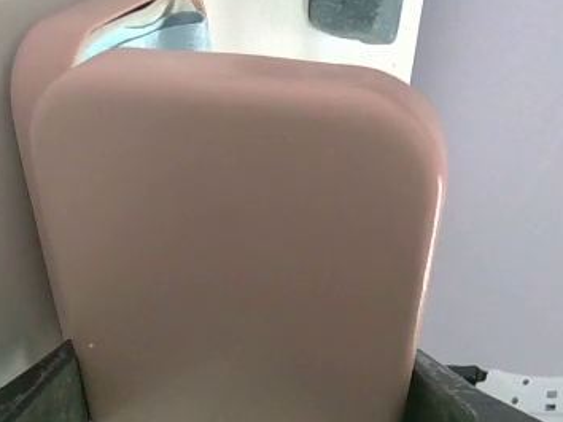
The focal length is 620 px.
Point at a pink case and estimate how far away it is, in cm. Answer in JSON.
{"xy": [236, 207], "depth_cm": 10.5}
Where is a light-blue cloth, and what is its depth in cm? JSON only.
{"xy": [183, 32], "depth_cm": 15.6}
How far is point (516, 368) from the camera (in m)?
0.86
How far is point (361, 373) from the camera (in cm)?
11.6
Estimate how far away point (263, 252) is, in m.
0.11
